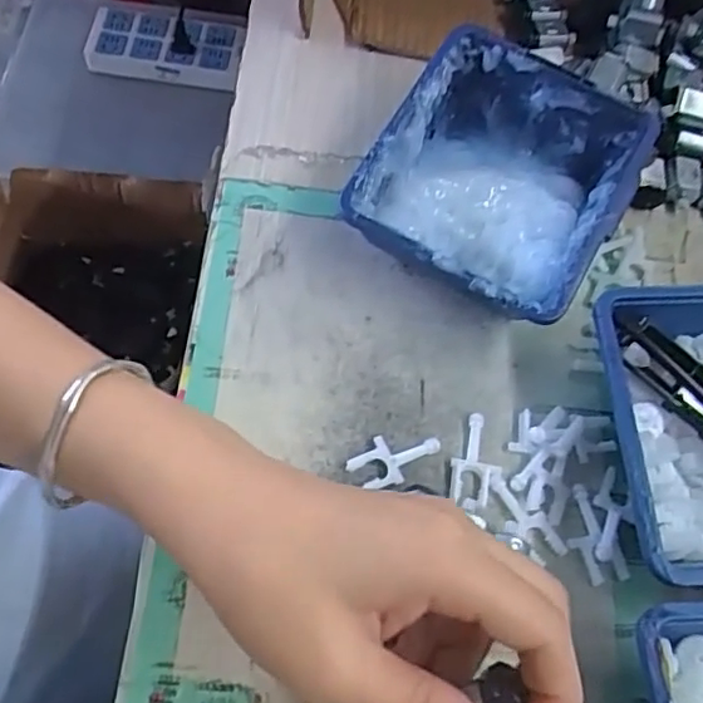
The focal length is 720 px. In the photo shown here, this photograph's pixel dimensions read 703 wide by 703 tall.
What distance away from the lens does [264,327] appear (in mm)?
330

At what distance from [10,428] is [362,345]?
0.507 feet

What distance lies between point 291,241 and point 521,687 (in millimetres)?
225

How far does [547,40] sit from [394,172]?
15.6 cm

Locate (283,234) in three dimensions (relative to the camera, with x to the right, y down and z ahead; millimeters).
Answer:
(-34, -58, 356)

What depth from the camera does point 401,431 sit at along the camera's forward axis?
1.038 ft

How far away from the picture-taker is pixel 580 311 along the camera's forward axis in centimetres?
35.6

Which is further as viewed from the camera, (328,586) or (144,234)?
(144,234)

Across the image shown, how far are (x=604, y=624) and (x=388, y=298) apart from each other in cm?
16.7

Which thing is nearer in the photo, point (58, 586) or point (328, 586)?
point (328, 586)

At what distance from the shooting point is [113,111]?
0.941m

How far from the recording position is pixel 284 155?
0.380 meters

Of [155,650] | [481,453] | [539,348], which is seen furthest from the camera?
[539,348]

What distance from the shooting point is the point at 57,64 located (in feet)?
2.933

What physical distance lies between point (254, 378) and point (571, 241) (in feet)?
0.504

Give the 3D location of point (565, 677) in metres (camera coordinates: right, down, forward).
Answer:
(0.058, 0.088, 0.197)

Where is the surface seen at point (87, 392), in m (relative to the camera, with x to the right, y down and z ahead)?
(-0.081, 0.012, 0.221)

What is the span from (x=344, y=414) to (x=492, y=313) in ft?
0.296

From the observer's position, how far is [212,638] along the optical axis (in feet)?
0.879

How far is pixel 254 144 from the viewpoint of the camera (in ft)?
1.243

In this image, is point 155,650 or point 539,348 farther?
point 539,348

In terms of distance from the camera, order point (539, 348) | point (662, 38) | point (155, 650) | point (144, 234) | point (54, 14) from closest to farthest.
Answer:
point (155, 650) < point (539, 348) < point (662, 38) < point (144, 234) < point (54, 14)

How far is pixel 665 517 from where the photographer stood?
0.284m
